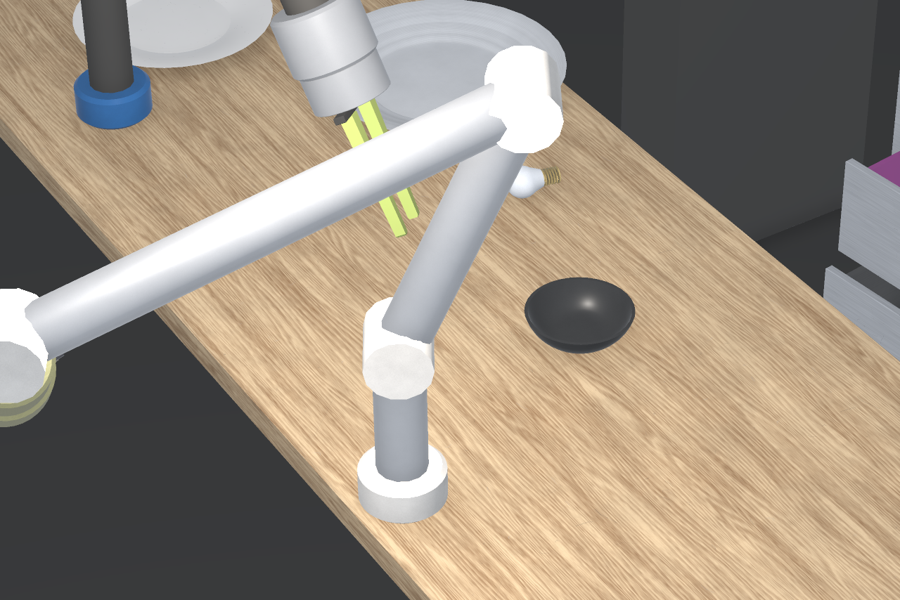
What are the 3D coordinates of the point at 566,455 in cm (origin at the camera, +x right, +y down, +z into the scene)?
(9.7, 13.0, 237.0)

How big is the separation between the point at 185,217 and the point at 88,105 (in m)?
0.185

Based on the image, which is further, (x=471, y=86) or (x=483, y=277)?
(x=471, y=86)

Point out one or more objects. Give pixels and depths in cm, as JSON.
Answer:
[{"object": "bowl", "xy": [579, 314], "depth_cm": 251.6}]

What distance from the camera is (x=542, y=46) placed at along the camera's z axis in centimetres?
284.6

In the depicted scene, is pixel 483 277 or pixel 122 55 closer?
pixel 483 277

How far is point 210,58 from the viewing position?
2.844 metres

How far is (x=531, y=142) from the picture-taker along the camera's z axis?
2083 millimetres

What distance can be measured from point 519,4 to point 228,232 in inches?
107.66

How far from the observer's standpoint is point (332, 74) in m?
2.253

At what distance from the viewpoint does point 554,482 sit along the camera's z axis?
2343 mm

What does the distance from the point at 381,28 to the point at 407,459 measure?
0.728m

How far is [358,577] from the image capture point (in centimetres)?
360.2

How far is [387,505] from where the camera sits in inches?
90.16

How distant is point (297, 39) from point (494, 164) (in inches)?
9.20

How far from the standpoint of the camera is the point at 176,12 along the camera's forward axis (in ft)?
9.630

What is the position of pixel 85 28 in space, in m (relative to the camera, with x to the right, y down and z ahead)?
(-0.351, -0.262, 2.726)

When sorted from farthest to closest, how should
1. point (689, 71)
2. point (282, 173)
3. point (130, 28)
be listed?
point (689, 71) > point (130, 28) > point (282, 173)
